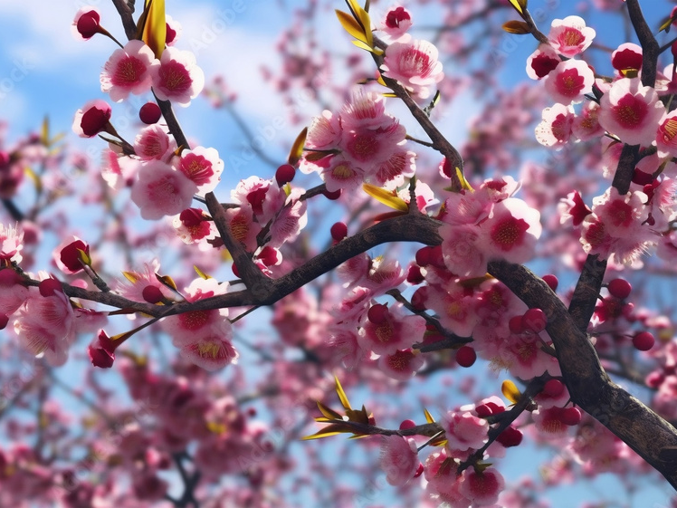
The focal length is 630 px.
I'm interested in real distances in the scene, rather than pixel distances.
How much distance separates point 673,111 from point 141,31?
176cm

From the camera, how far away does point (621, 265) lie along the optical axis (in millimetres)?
2306

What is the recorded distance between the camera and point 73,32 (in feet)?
6.87

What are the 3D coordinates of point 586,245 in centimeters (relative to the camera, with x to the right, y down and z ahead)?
(85, -3, 218)

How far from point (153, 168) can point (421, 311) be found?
992mm

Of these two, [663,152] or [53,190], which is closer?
[663,152]

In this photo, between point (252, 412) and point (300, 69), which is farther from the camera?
point (300, 69)

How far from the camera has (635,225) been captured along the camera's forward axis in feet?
6.87

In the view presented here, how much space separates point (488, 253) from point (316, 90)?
7.49 metres

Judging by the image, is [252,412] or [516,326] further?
[252,412]

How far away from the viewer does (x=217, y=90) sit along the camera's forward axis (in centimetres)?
694

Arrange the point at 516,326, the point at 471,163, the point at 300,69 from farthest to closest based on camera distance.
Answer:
1. the point at 300,69
2. the point at 471,163
3. the point at 516,326

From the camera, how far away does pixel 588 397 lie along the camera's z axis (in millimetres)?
2065

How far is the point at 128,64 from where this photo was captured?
199cm

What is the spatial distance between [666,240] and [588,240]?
0.74m

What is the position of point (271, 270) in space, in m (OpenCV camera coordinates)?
(-0.26, 0.06, 2.42)

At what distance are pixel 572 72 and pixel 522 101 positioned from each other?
7095 mm

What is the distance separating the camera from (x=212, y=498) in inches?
261

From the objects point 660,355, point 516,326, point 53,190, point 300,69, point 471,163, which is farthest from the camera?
point 300,69

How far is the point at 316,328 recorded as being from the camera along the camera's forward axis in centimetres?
594

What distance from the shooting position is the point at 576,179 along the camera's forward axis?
835cm

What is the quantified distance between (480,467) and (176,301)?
117 cm

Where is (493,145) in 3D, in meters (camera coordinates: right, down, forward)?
(1.89, -1.33, 7.75)
